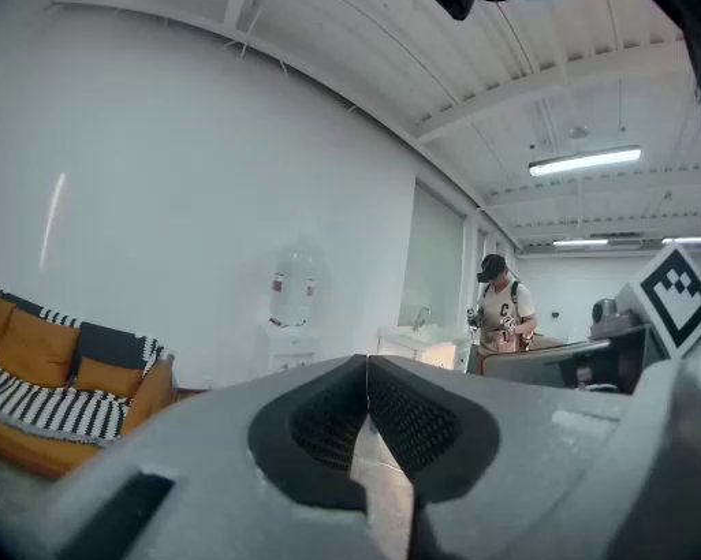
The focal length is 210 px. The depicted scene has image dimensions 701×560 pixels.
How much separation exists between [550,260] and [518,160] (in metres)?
3.375

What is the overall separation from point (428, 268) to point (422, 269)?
12.8cm

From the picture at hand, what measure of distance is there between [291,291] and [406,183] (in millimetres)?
1633

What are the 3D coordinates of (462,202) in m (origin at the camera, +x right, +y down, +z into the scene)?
(1.696, -1.151, 2.722)

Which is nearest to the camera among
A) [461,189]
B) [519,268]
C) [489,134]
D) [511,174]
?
[489,134]

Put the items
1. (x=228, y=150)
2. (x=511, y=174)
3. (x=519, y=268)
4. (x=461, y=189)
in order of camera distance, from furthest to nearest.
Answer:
(x=519, y=268) > (x=461, y=189) > (x=511, y=174) > (x=228, y=150)

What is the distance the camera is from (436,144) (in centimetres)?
196.3

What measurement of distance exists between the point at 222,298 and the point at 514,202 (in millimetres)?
3799

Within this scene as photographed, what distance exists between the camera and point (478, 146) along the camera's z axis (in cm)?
182.8

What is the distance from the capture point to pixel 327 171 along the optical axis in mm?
1462

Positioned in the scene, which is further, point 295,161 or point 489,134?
point 489,134

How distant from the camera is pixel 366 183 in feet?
5.497

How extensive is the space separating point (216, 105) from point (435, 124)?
6.180 feet

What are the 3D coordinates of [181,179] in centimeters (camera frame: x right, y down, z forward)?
(-101.0, -55.6, 94.7)

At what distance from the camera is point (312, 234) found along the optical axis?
4.736ft

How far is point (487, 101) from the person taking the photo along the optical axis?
1.118 metres

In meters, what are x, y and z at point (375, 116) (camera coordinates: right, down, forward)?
(0.208, -1.504, 1.552)

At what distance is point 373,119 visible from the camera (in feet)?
5.486

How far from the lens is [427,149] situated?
1.875 metres

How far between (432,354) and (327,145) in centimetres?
186.9

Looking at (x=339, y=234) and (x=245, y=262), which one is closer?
(x=245, y=262)

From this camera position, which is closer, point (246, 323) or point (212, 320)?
point (212, 320)

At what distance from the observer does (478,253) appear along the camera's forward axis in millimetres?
3343
